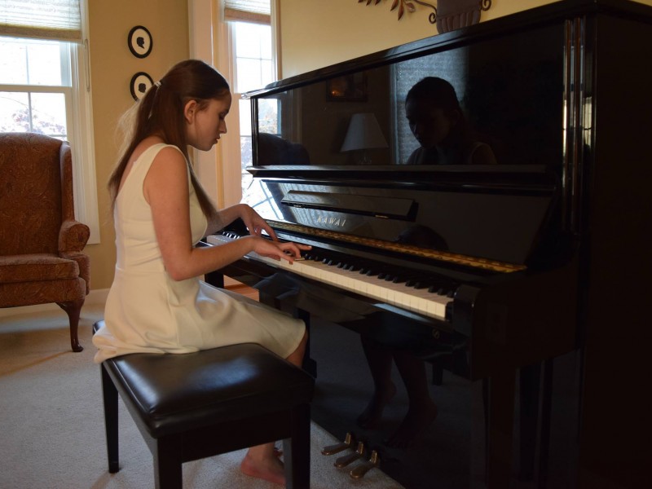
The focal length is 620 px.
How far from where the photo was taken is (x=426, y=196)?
5.52 ft

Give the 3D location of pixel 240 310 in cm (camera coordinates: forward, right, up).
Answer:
(183, -25, -20)

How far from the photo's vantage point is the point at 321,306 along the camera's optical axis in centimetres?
168

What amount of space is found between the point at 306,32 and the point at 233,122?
6.33 ft

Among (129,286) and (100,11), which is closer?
(129,286)

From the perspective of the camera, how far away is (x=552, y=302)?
4.13ft

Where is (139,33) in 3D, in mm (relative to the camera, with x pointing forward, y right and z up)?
(4558, -1373, 1560)

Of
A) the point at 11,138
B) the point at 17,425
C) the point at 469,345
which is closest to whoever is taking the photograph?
the point at 469,345

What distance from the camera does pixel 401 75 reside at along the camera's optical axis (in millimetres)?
1786

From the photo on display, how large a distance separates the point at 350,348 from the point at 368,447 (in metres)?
0.32

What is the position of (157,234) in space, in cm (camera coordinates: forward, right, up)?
(162, -44, 3)

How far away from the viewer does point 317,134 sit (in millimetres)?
2227

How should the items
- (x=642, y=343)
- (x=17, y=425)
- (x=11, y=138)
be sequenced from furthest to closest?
(x=11, y=138) > (x=17, y=425) > (x=642, y=343)

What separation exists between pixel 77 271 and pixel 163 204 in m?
2.11

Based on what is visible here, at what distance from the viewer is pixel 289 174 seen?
242 centimetres

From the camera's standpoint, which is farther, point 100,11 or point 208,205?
point 100,11

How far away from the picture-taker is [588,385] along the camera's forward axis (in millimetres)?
1374

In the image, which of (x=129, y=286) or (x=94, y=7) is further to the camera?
(x=94, y=7)

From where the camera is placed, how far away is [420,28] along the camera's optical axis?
2460 millimetres

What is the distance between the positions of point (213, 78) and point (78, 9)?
3194 mm

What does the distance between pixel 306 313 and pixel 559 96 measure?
4.22 ft

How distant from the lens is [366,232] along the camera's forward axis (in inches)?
71.2

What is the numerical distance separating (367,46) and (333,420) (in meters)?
1.63
